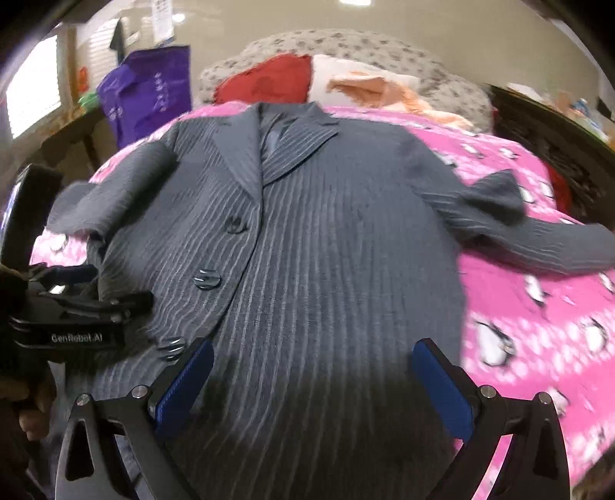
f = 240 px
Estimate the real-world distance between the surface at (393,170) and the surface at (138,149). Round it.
Approximately 0.35 m.
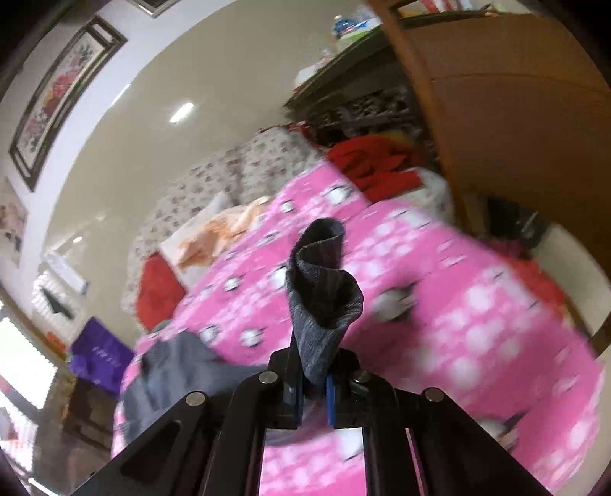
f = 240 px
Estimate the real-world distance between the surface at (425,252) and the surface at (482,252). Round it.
Approximately 0.06 m.
